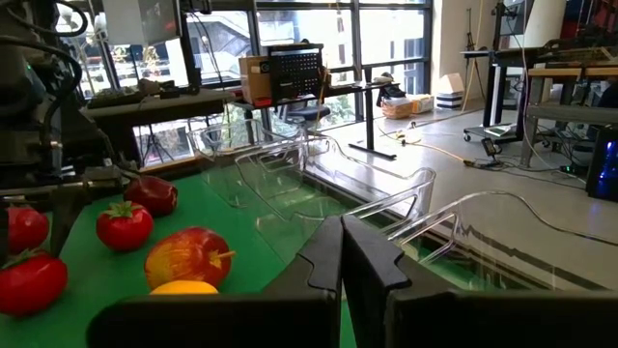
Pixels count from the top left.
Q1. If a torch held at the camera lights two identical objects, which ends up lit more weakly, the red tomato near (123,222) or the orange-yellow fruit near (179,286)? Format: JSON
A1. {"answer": "the red tomato"}

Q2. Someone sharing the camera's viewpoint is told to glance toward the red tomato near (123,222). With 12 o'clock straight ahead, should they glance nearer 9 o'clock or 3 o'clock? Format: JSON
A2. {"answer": "9 o'clock"}

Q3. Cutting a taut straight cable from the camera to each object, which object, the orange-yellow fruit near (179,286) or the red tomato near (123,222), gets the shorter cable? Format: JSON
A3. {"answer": "the orange-yellow fruit"}

